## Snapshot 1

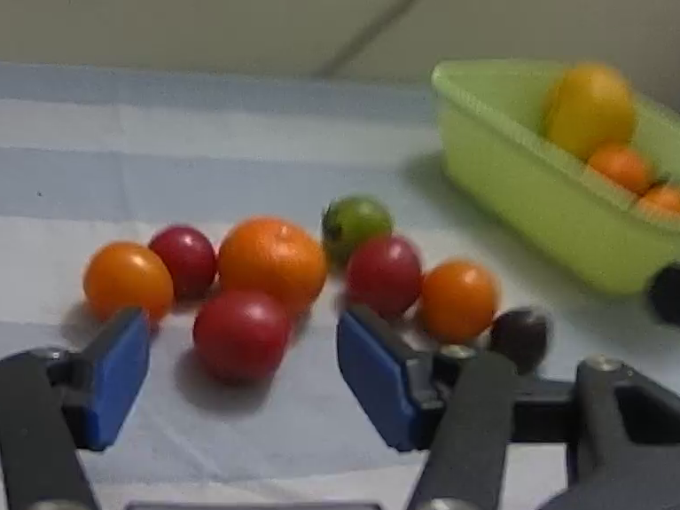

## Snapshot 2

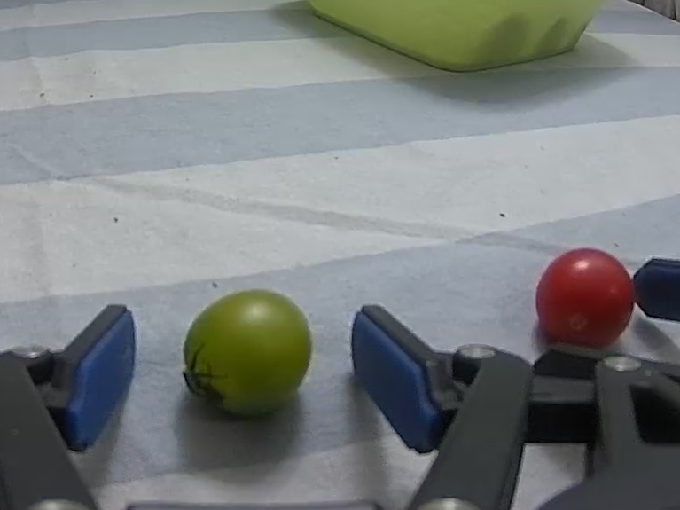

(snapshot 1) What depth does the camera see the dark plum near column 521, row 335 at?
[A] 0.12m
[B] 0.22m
B
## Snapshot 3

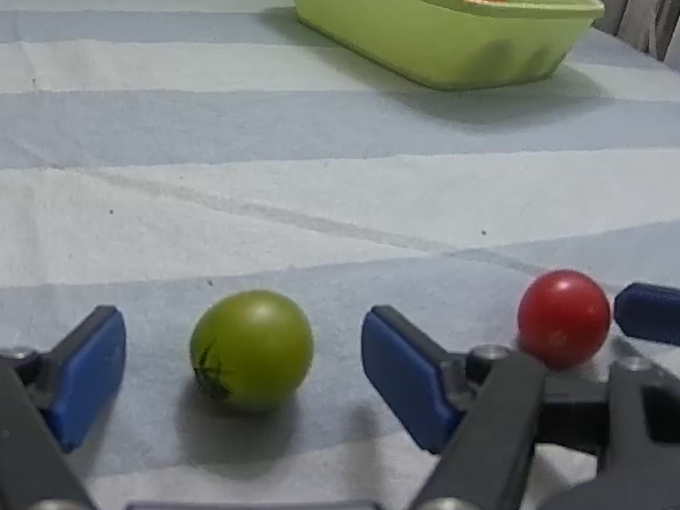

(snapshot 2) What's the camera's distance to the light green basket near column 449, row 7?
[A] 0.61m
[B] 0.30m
B
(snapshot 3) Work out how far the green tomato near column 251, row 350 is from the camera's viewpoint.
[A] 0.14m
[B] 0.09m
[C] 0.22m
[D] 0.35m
A
